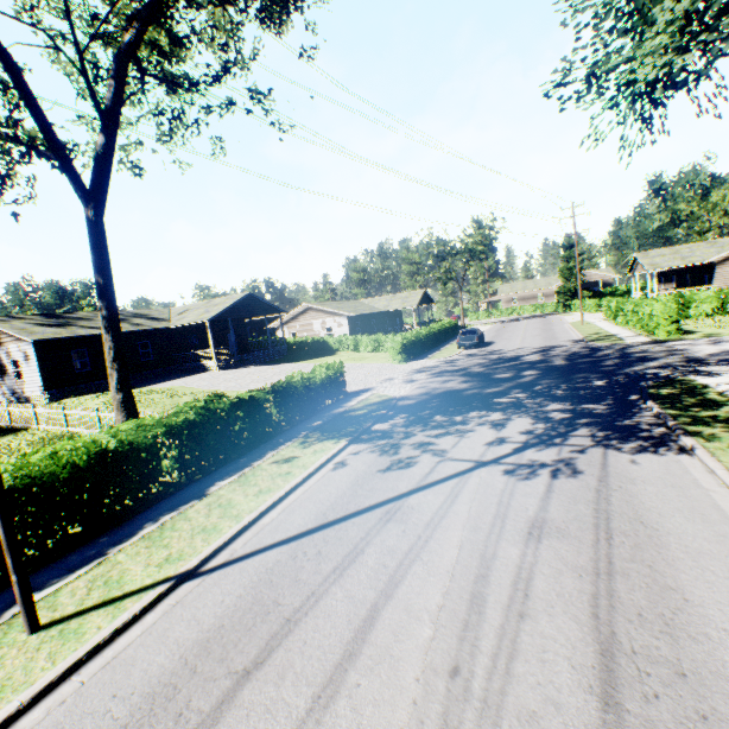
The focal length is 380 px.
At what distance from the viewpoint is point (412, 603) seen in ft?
17.5

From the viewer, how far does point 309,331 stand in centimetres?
4634

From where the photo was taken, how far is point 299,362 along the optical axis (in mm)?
34772

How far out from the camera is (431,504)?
7919 millimetres

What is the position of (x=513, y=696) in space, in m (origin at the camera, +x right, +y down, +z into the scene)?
(1.51, 3.37, 3.91)

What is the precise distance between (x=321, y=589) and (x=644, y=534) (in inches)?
202

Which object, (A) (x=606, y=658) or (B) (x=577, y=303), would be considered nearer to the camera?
(A) (x=606, y=658)

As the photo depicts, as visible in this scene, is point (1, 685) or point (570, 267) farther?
point (570, 267)

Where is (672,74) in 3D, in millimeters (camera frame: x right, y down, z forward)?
(4225, -3986, 5194)

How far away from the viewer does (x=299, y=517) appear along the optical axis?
8.20m

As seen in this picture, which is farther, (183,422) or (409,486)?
(183,422)

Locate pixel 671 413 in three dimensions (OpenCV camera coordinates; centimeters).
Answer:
(858, 138, 1071)

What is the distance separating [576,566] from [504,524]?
55.6 inches

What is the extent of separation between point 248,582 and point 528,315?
230ft

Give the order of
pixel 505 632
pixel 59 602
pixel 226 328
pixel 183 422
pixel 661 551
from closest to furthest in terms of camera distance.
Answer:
pixel 505 632 < pixel 661 551 < pixel 59 602 < pixel 183 422 < pixel 226 328

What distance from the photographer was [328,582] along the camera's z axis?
600 centimetres

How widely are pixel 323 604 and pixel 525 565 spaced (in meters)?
3.04

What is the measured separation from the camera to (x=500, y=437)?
1108cm

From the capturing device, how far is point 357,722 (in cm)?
388

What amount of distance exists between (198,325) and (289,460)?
29.4 metres

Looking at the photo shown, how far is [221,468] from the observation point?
11.7 meters

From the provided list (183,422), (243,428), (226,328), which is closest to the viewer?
(183,422)

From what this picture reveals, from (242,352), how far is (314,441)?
3135cm
